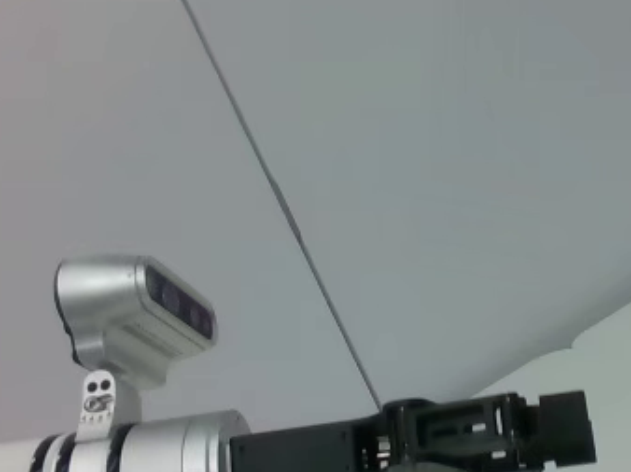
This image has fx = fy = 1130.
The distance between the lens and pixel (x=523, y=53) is 0.925 meters.
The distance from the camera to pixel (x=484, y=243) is 0.920 meters.
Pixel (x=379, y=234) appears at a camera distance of 0.895 meters.
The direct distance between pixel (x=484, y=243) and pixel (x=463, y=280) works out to 0.035 meters.
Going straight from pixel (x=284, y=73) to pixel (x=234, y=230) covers 0.125 meters.
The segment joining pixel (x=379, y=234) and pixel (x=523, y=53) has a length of 0.194 meters.
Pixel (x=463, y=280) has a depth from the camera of 0.916 meters.
